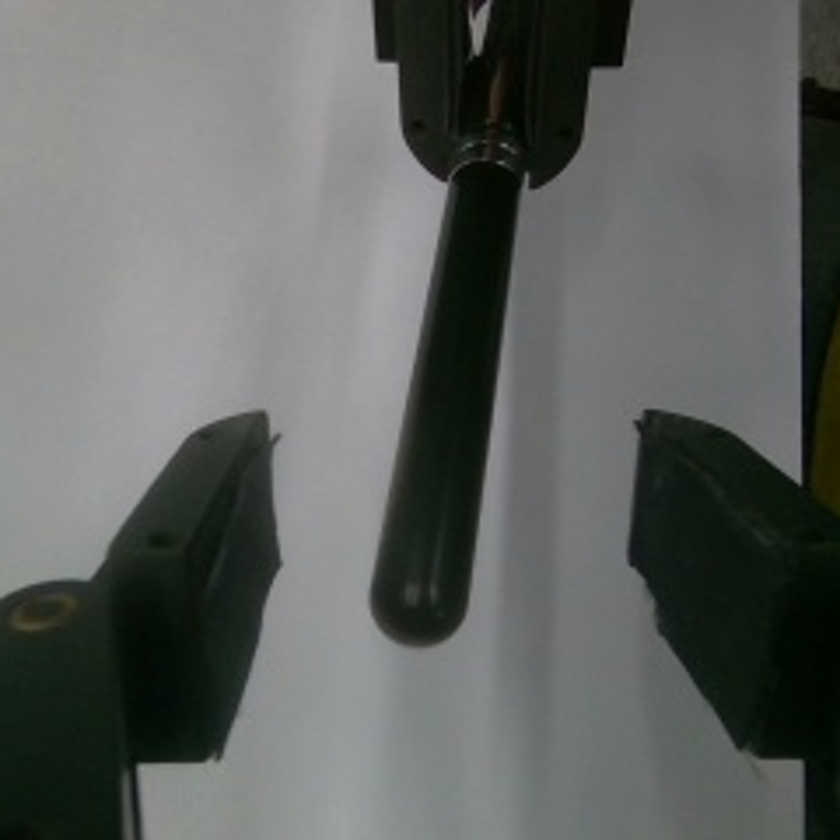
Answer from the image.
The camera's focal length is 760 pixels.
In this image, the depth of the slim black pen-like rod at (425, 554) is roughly 8.6 cm.
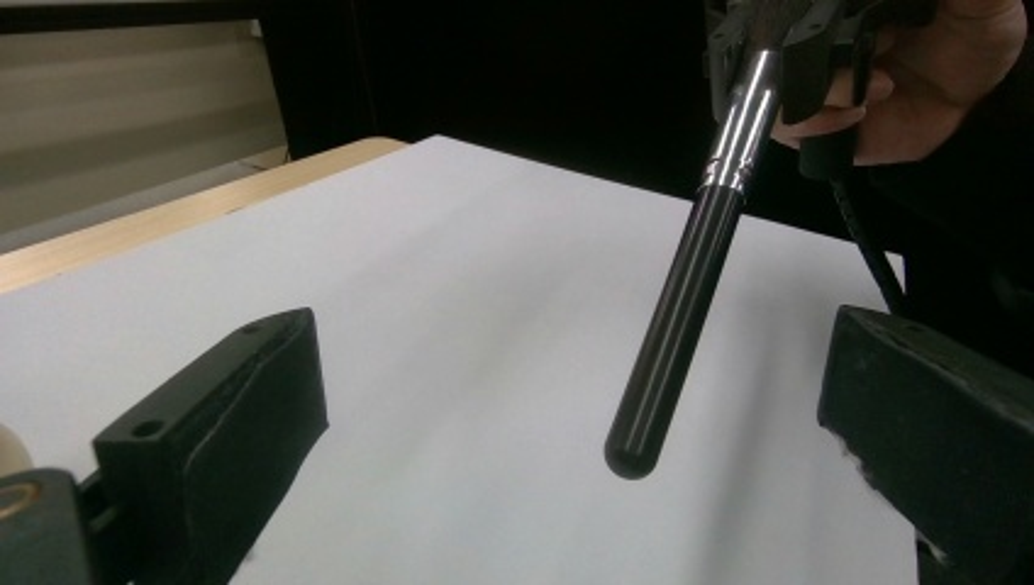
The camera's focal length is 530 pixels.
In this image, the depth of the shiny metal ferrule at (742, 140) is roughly 13.8 cm.
